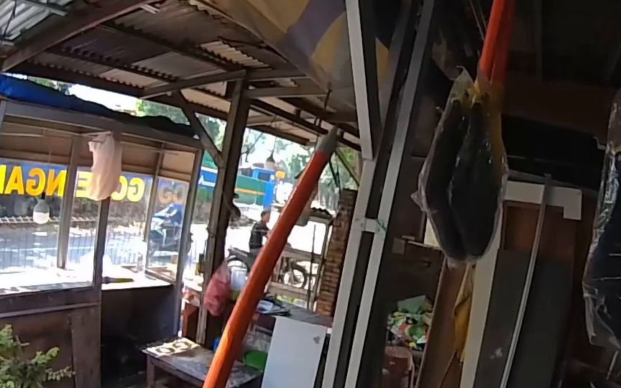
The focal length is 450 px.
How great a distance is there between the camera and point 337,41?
116.0 cm

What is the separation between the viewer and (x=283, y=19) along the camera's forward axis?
3.288ft

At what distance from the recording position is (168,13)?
2.219 metres

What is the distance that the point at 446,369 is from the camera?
7.794 ft

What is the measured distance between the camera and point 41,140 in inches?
99.98

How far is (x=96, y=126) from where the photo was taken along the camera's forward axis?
2.838 m

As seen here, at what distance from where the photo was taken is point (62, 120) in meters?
2.651

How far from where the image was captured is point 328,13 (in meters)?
1.093
